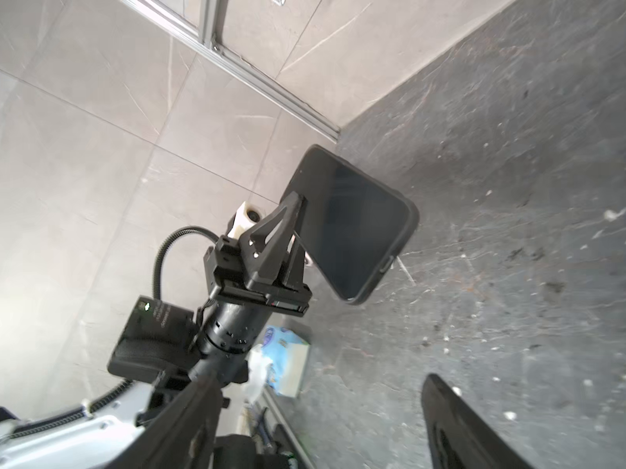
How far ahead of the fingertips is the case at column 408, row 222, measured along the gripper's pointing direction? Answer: 76 millimetres
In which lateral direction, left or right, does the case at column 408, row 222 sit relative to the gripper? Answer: Right
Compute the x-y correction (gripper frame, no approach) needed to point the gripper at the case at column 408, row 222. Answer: 48 millimetres right and 27 millimetres up
